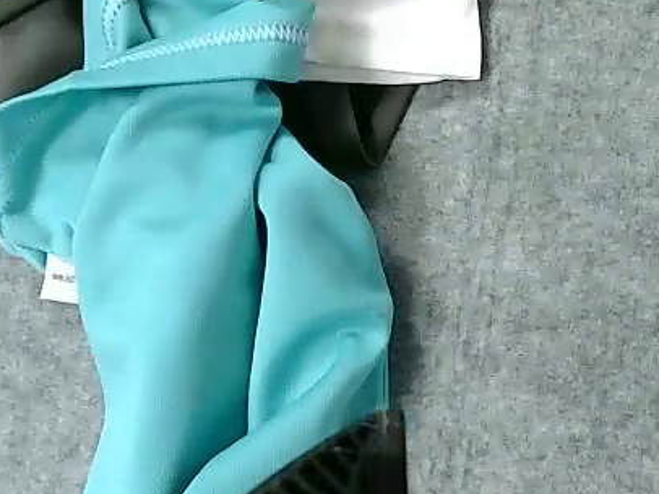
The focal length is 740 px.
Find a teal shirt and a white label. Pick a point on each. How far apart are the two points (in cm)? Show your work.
Teal shirt: at (236, 309), depth ≈ 23.5 cm
White label: at (59, 273), depth ≈ 25.7 cm
Offset in the image plane ≈ 6.8 cm
Depth offset = 25.7 - 23.5 = 2.2 cm
Straight-line distance = √(offset in the image plane² + depth offset²) = √(6.8² + 2.2²) = 7.1 cm
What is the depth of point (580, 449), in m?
0.25
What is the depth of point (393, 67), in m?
0.27
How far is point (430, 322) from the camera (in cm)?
27.2
